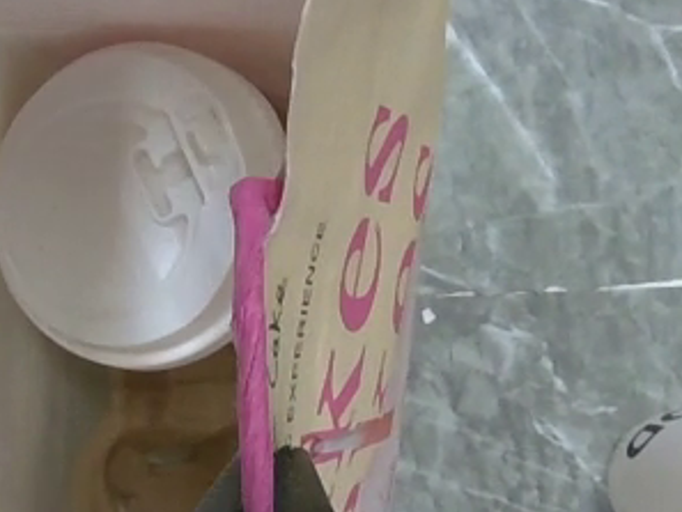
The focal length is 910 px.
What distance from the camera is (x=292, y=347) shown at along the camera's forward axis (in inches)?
5.17

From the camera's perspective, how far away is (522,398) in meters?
0.393

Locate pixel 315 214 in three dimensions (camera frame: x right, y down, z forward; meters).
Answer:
(-0.004, -0.006, 0.137)

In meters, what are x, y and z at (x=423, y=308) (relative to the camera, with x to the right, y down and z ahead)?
(0.035, 0.023, 0.389)

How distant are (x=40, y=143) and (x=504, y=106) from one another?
0.214m

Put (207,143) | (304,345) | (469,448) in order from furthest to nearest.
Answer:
(469,448)
(207,143)
(304,345)

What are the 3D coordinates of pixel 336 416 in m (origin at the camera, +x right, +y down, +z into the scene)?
(-0.001, 0.029, 0.161)

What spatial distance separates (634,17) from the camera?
40.3cm

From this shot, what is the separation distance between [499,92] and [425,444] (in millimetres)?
153

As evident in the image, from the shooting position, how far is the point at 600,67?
15.77 inches

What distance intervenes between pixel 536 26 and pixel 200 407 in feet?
0.703

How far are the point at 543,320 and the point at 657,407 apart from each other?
0.215 ft

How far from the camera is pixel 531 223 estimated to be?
395 millimetres

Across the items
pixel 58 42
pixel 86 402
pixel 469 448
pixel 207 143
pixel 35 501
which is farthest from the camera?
pixel 469 448

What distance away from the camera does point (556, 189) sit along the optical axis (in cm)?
39.7

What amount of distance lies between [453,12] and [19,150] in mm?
212

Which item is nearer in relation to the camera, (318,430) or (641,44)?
(318,430)

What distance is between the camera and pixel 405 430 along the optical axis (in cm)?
38.7

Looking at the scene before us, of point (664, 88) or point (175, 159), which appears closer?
point (175, 159)

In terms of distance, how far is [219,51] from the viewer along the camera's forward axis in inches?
10.23

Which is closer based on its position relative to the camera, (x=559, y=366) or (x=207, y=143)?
(x=207, y=143)

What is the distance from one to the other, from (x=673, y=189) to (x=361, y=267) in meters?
0.277

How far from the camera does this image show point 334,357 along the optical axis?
15.5cm
